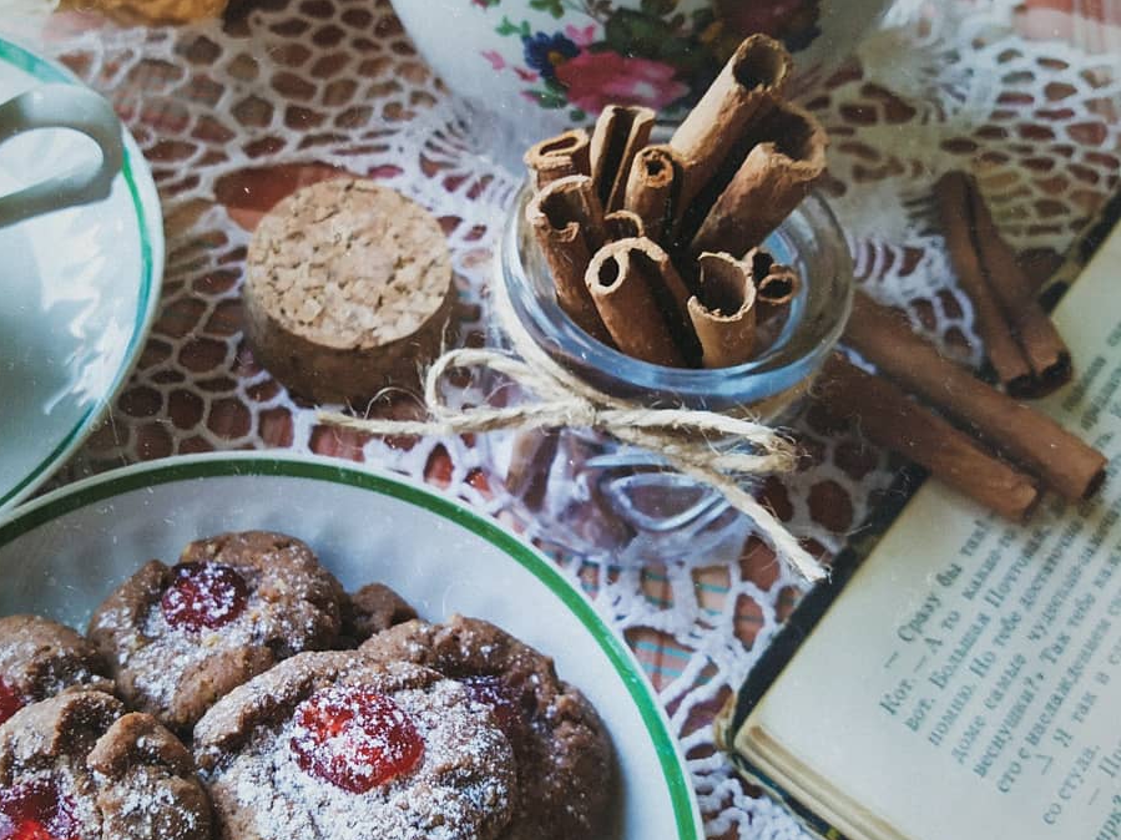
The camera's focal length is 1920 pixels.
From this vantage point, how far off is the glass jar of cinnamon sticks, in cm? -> 37.5
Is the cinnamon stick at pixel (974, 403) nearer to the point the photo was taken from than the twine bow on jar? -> nope
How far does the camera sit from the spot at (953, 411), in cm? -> 39.1
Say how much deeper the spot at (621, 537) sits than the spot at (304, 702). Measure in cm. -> 6.2
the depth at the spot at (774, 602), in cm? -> 37.7
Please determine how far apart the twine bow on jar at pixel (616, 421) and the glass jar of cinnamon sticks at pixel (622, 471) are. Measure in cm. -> 4.4
